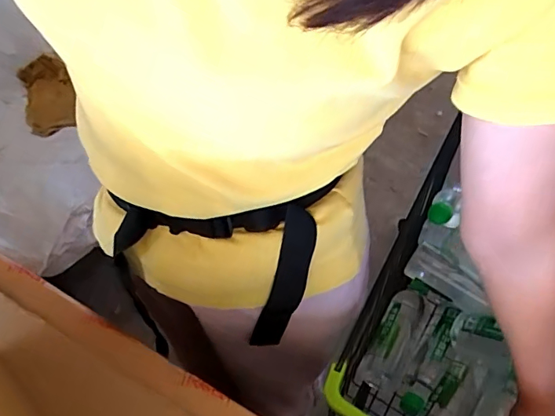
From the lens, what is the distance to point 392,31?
20.2 cm

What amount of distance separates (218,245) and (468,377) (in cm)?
44.5

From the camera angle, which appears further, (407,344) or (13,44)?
(13,44)

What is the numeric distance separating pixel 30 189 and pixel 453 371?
807 mm

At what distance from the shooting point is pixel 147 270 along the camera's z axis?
439 mm

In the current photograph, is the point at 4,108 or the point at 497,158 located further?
the point at 4,108

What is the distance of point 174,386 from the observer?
41.8 cm

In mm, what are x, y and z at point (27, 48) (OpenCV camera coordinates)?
(-580, -370, 1124)

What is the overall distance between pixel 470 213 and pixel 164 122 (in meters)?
0.228

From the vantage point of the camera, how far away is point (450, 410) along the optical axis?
635mm

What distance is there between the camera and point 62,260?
0.901 m

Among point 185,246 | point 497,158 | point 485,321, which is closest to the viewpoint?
point 497,158

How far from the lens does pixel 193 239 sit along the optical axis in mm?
407

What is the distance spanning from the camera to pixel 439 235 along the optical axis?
755 millimetres

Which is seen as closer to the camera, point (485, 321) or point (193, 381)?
point (193, 381)

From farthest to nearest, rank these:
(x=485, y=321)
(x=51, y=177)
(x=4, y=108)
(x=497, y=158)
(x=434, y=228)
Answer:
1. (x=4, y=108)
2. (x=51, y=177)
3. (x=434, y=228)
4. (x=485, y=321)
5. (x=497, y=158)

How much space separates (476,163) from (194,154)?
18.2cm

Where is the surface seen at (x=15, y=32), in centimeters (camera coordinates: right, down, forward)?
(-60.0, -40.2, 111.1)

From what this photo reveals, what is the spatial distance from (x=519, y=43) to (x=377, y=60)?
0.200 feet

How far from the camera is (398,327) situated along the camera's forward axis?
73.5 centimetres

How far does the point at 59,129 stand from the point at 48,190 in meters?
0.179

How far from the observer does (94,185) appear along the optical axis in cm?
97.6

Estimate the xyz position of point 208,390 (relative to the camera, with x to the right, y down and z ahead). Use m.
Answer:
(-0.060, 0.159, 0.417)
